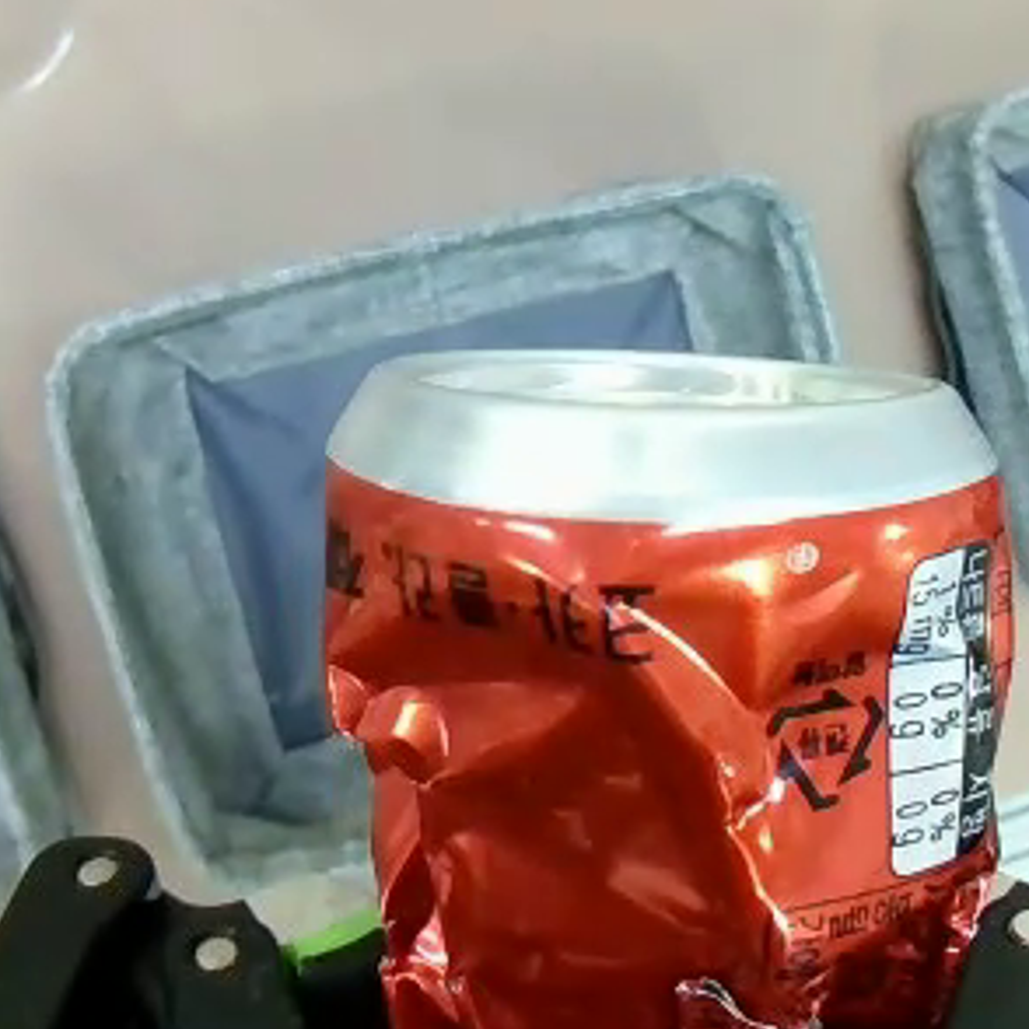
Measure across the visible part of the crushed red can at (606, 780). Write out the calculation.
Actual size ≈ 5.2 cm
Edges: (376, 780), (988, 780)
Apparent size = 988 - 376 = 612 px
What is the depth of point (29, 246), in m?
0.49
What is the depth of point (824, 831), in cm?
9.5
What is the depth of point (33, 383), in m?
0.50
